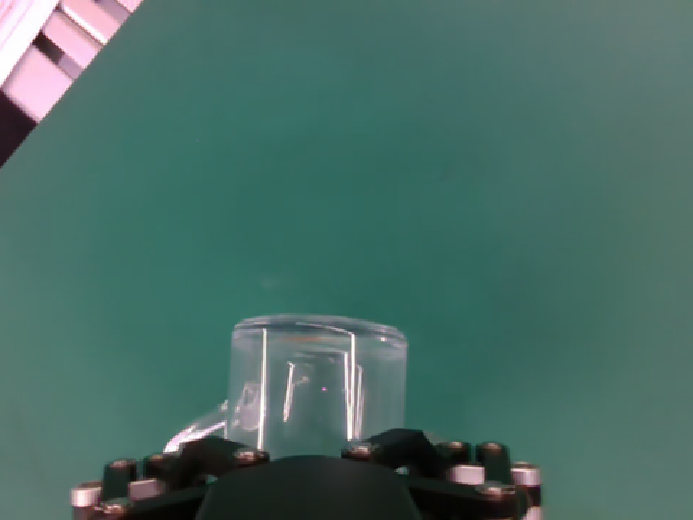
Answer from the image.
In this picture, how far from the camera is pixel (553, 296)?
about 0.299 m
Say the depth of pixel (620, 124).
about 0.306 m
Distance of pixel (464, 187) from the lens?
about 0.312 m
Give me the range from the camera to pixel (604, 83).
about 0.310 m
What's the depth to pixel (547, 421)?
about 0.291 m
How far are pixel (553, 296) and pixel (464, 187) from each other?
about 0.065 m
